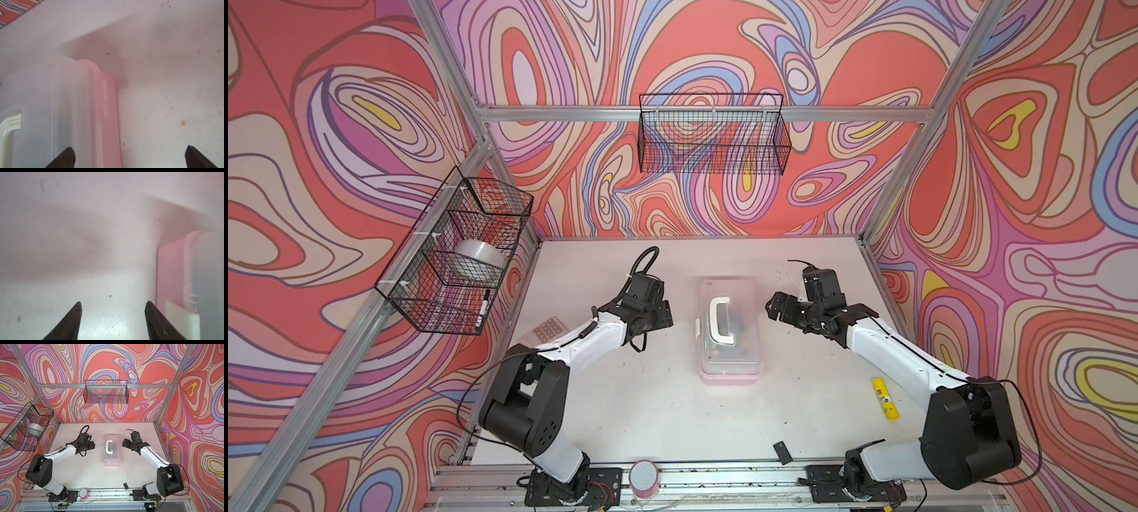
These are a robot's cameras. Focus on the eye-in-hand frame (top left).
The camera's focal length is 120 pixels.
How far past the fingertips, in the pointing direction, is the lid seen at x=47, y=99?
56 millimeters
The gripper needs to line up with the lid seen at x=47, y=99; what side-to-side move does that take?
91 millimeters to the left
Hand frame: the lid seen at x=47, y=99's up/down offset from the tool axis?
12 millimeters up
